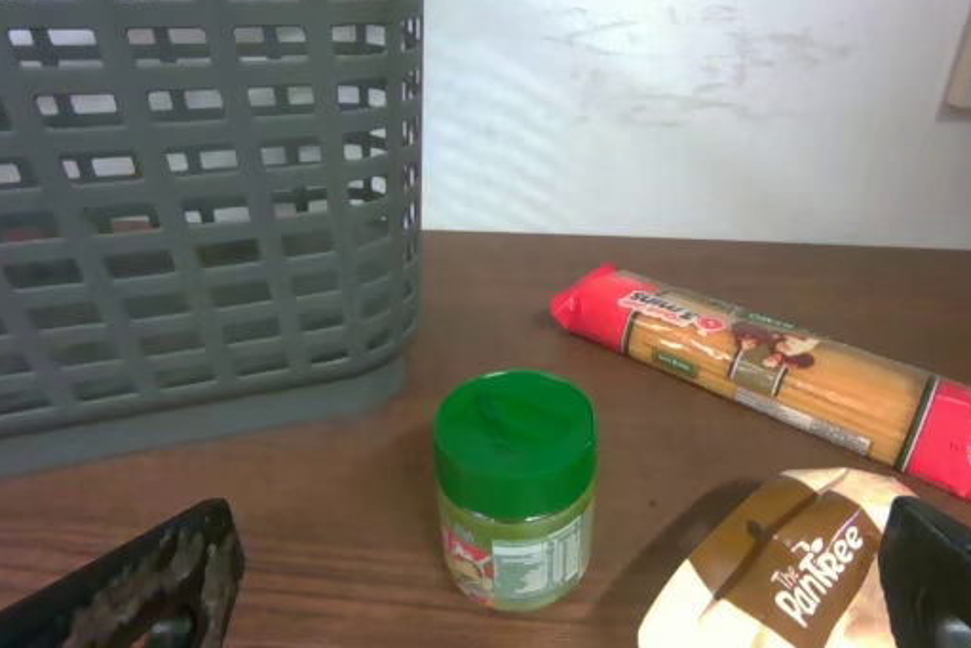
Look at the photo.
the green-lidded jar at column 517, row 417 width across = 2.4 in
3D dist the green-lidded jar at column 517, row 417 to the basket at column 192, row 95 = 7.4 in
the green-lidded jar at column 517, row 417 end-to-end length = 4.0 in
